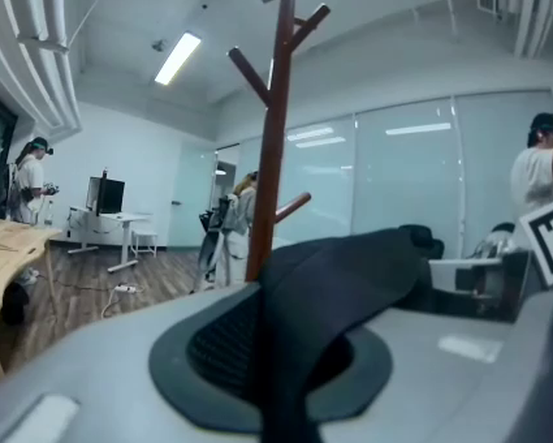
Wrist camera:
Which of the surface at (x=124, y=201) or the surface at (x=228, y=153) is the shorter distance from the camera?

surface at (x=124, y=201)

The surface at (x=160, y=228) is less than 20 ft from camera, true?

yes

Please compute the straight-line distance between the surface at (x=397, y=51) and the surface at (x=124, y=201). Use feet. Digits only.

17.0

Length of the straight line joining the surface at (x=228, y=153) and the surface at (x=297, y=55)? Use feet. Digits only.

8.6

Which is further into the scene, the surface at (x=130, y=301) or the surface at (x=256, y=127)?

surface at (x=256, y=127)

